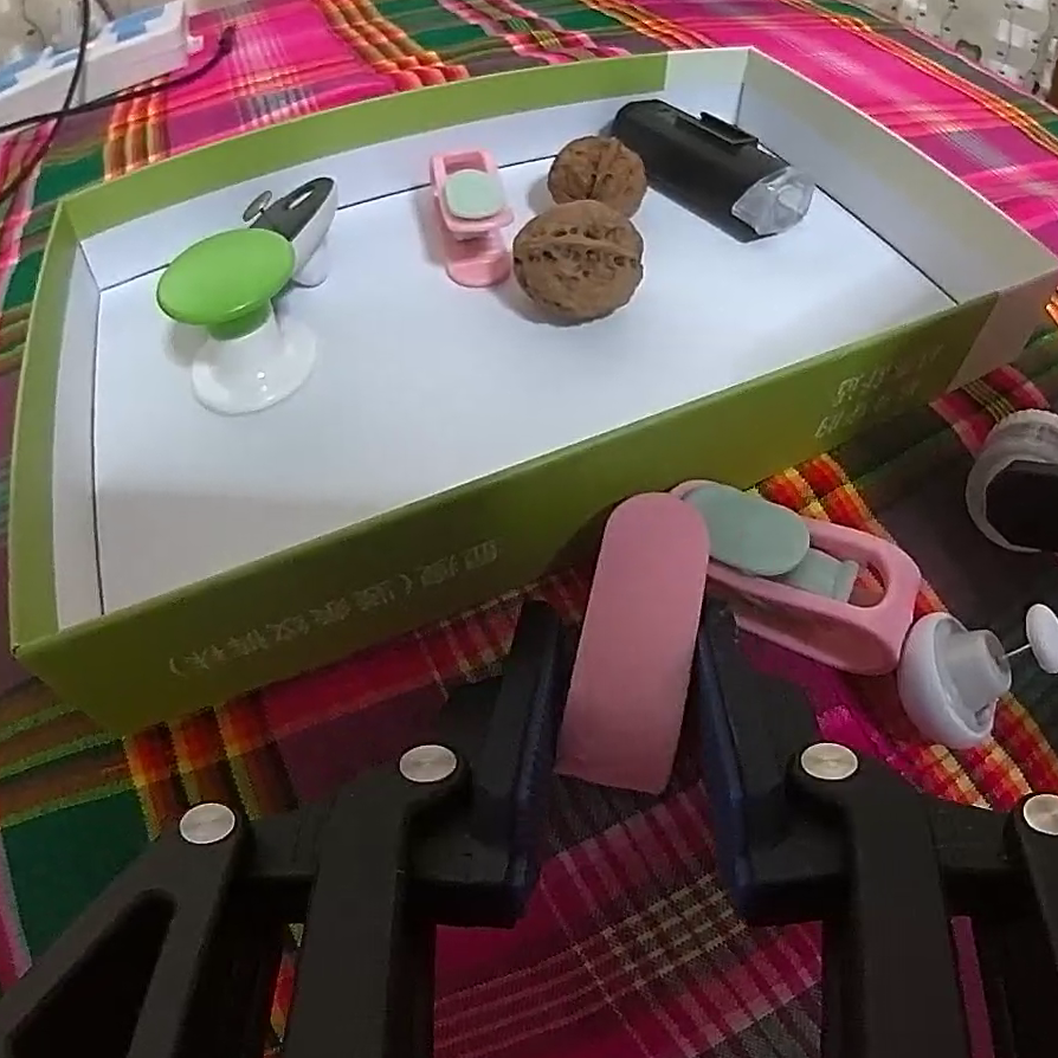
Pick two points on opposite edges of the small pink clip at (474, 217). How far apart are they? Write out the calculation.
Physical span ≈ 1.8 cm
Opposite edges: (439, 223), (512, 211)
Span in pixels = sqrt((512 - 439)^2 + (223 - 211)^2) = 74 px
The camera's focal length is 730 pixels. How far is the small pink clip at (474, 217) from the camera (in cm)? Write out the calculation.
Distance from the camera = focal length * physical span / span in pixels = 730 * 1.8 / 74 = 17.8 cm
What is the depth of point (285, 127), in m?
0.18
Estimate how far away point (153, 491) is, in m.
0.14
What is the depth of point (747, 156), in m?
0.20
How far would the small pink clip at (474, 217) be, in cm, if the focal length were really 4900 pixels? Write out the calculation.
Distance from the camera = focal length * physical span / span in pixels = 4900 * 1.8 / 74 = 119.2 cm
